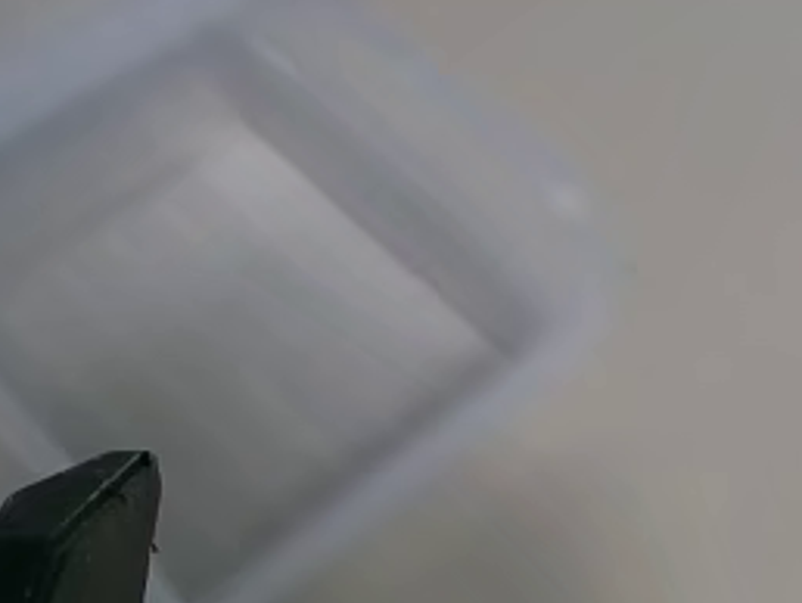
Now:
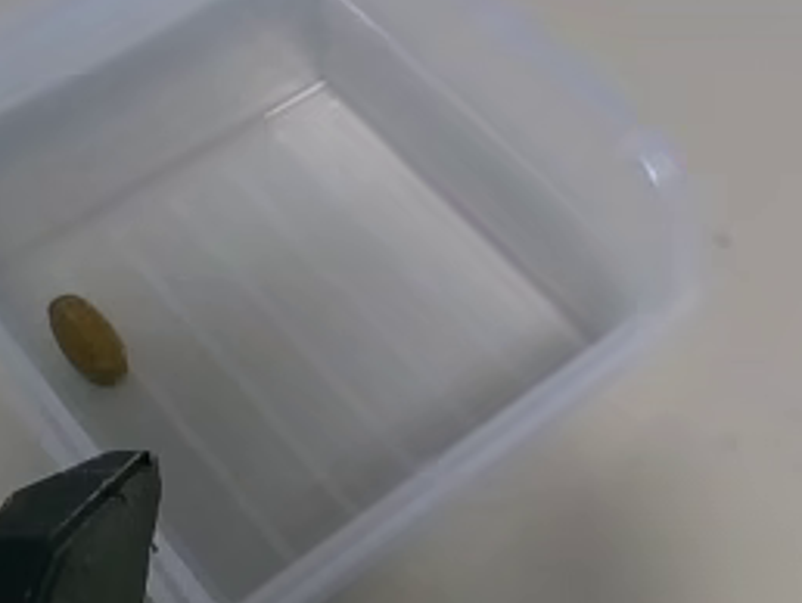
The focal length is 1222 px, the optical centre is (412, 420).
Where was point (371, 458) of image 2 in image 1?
[314, 470]
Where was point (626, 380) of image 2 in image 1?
[541, 392]
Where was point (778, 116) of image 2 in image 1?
[667, 151]
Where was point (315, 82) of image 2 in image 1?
[244, 126]
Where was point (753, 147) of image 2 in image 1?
[646, 179]
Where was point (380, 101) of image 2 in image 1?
[306, 143]
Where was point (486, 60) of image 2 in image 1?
[403, 105]
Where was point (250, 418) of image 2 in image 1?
[200, 437]
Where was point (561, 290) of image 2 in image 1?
[479, 313]
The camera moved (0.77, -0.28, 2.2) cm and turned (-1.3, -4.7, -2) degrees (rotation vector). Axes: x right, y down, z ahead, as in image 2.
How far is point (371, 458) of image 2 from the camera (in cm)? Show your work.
In image 1: (314, 470)
Lens distortion: small
Without the rotation = (314, 470) rotated by (1.3, 4.7, 2) degrees = (413, 440)
Parallax in x = 413 - 371 = 42 px
Pixels from centre = 413 - 412 = 1 px
Depth = (focal length · move right - pixels from centre · move ahead) / parallax = (1222 · 0.77 - 1 · 2.2) / 42 = (940.94 - 2.2) / 42 = 938.74 / 42 = 22.4 cm
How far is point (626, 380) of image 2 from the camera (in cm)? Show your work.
In image 1: (541, 392)
Lens distortion: small
Without the rotation = (541, 392) rotated by (1.3, 4.7, 2) degrees = (645, 370)
Parallax in x = 645 - 626 = 19 px
Pixels from centre = 645 - 412 = 233 px
Depth = (focal length · move right - pixels from centre · move ahead) / parallax = (1222 · 0.77 - 233 · 2.2) / 19 = (940.94 - 512.6) / 19 = 428.34 / 19 = 22.5 cm
